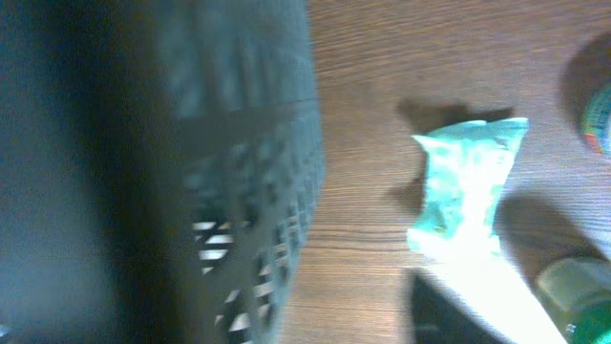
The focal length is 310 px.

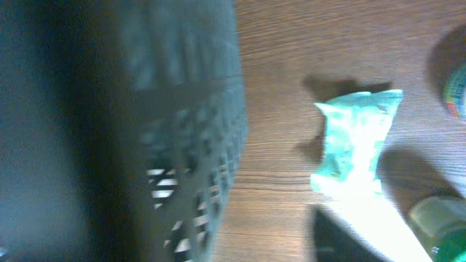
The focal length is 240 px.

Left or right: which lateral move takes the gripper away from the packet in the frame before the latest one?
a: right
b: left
b
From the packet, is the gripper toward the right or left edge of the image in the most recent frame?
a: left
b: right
a
